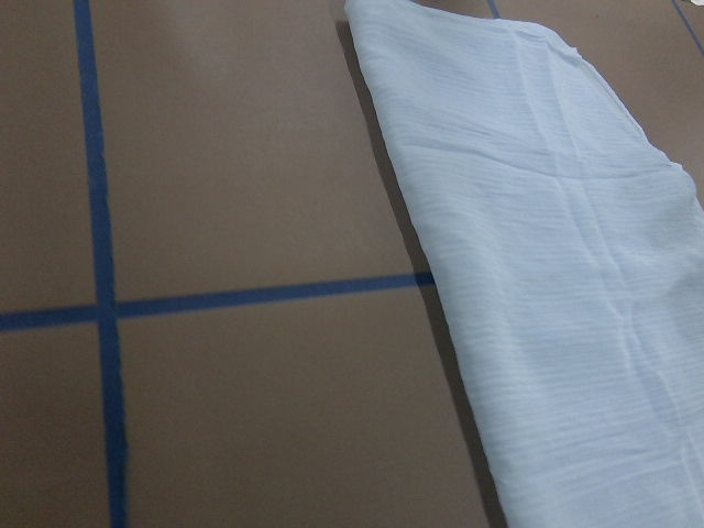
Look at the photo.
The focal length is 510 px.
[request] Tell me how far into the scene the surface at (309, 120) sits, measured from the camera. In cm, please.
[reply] 38 centimetres or so.
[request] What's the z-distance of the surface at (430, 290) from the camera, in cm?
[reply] Somewhere near 36 centimetres.
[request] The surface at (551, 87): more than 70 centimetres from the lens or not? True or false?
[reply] false
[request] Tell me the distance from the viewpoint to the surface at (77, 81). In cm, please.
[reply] Depth: 32 centimetres.
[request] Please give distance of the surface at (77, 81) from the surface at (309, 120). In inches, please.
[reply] Somewhere around 6 inches.
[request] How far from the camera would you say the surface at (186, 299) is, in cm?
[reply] The surface at (186, 299) sits about 29 centimetres away.
